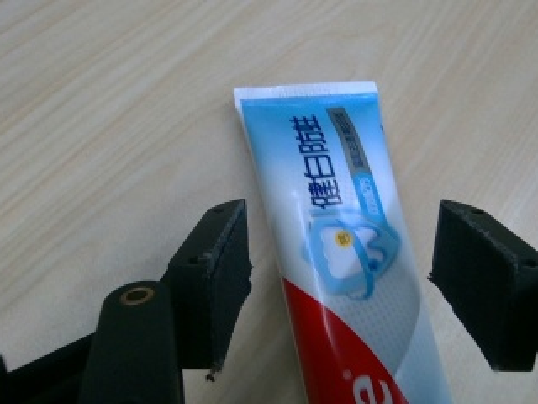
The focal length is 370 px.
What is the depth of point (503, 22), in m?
0.180
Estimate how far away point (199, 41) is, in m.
0.160
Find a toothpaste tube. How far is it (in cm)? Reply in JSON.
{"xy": [369, 357], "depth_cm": 9.9}
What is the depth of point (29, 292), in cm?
12.2
